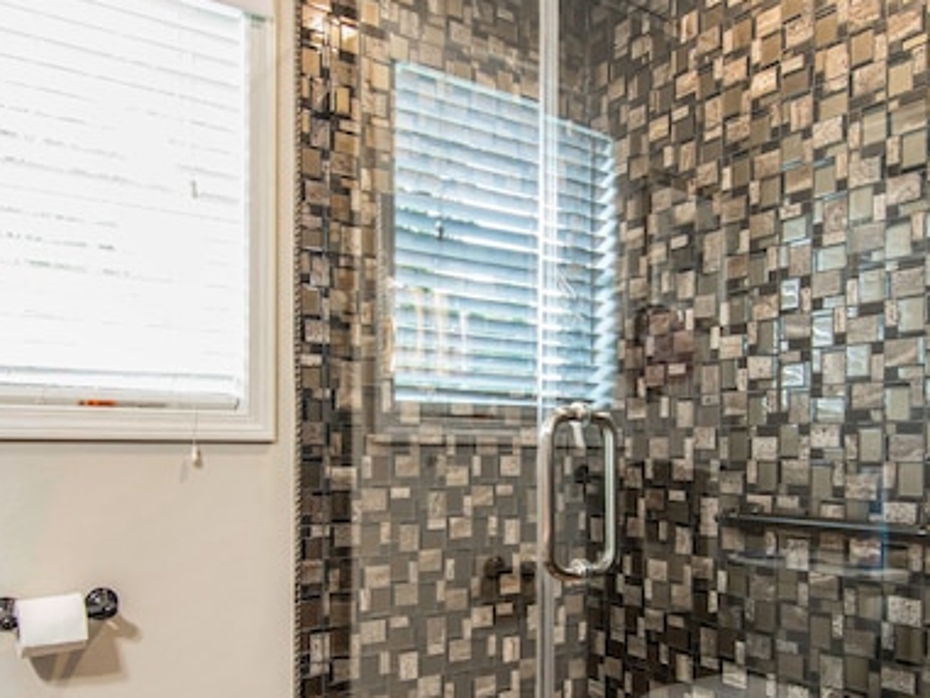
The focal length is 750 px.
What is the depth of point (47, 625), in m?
1.447
